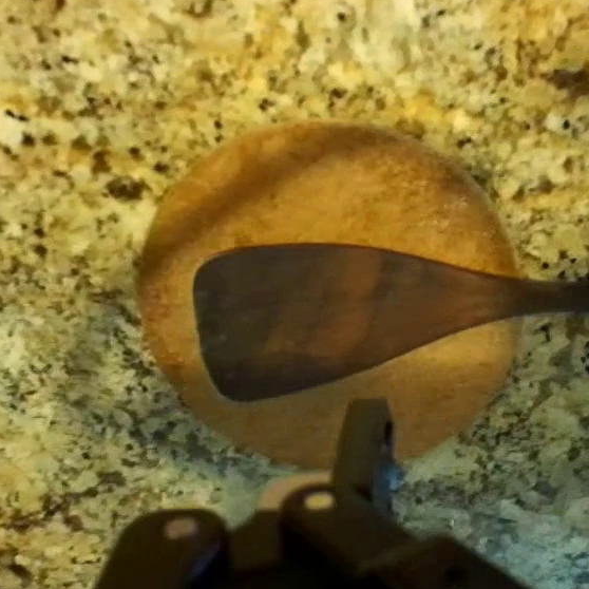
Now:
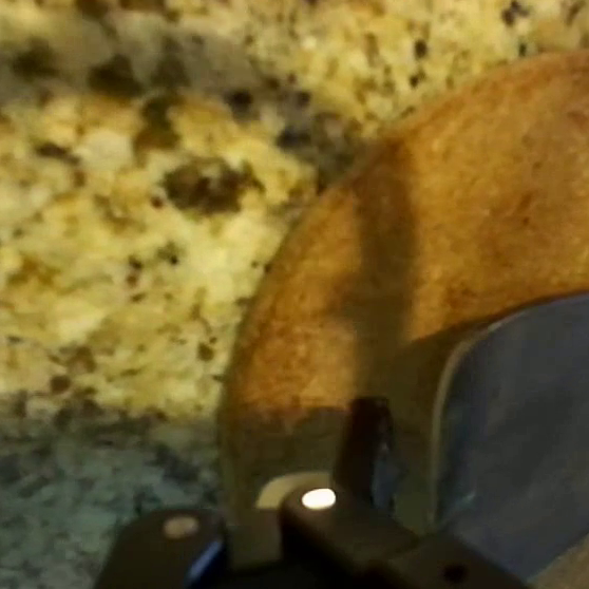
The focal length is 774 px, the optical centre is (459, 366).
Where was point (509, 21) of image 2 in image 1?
[263, 109]
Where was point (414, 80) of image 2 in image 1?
[217, 139]
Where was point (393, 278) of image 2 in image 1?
[207, 234]
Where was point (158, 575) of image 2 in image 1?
on the gripper
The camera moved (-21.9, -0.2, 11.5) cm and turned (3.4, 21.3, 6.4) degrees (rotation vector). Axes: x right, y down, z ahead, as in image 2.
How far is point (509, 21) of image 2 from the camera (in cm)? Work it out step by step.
Match in image 1: (263, 109)
Lens distortion: small
With the camera's turn undone = (263, 109) rotated by (-3.4, -21.3, -6.4) degrees = (-118, 160)
Shift in x = -118 - 509 = -627 px
Pixels from centre = -118 - 459 = -577 px
Depth = (focal length · move right - pixels from centre · move ahead) / shift = (774 · (-21.9) - (-577) · 11.5) / (-627) = (-16950.6 - (-6635.5)) / (-627) = -10315.1 / (-627) = 16.5 cm
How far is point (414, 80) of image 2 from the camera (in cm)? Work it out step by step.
Match in image 1: (217, 139)
Lens distortion: small
With the camera's turn undone = (217, 139) rotated by (-3.4, -21.3, -6.4) degrees = (-181, 196)
Shift in x = -181 - 414 = -595 px
Pixels from centre = -181 - 459 = -640 px
Depth = (focal length · move right - pixels from centre · move ahead) / shift = (774 · (-21.9) - (-640) · 11.5) / (-595) = (-16950.6 - (-7360)) / (-595) = -9590.6 / (-595) = 16.1 cm
